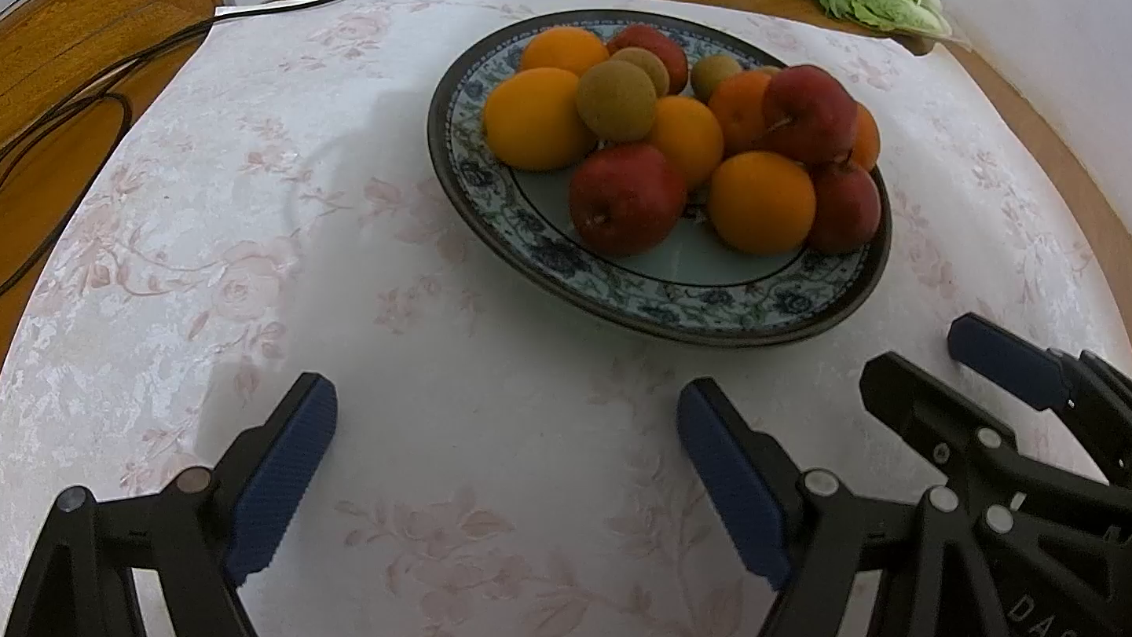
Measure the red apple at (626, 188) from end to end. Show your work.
Actual size ≈ 2.9 cm
Opposite edges: (621, 146), (635, 254)
Size in pixels = √((635 − 621)² + (254 − 146)²) = 109 px
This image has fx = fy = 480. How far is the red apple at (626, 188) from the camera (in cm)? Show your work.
Depth = focal length × actual size / size in pixels = 480 × 2.9 / 109 = 12.8 cm
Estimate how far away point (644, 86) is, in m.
0.12
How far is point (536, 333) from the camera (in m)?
0.13
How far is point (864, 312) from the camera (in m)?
0.13
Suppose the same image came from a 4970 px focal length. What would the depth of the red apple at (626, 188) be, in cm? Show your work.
Depth = focal length × actual size / size in pixels = 4970 × 2.9 / 109 = 132.2 cm
